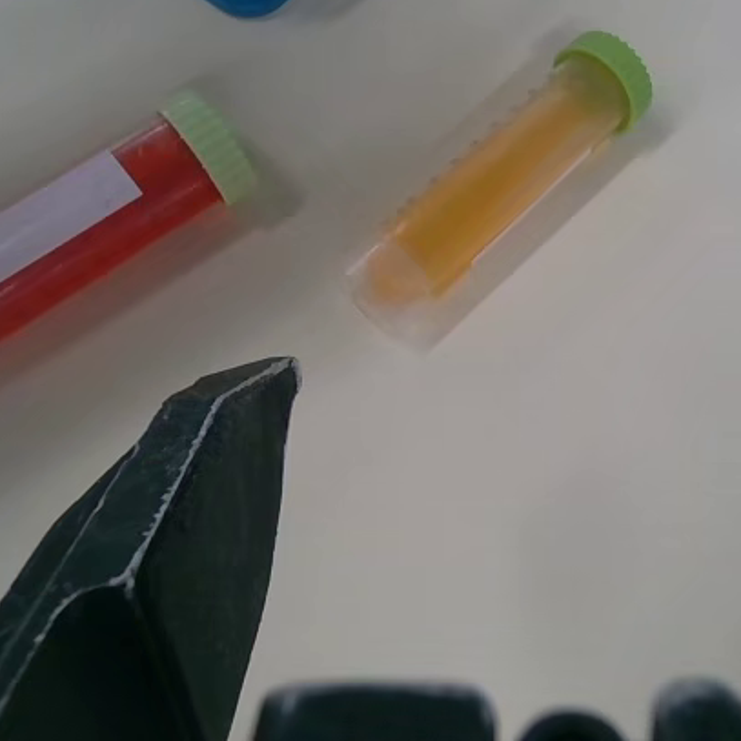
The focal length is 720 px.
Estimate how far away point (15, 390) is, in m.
0.198
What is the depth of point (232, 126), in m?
0.234
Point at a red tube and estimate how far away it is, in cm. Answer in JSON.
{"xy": [179, 190], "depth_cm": 20.4}
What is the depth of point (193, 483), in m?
0.065
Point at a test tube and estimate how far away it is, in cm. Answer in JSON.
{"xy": [596, 93], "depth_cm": 24.0}
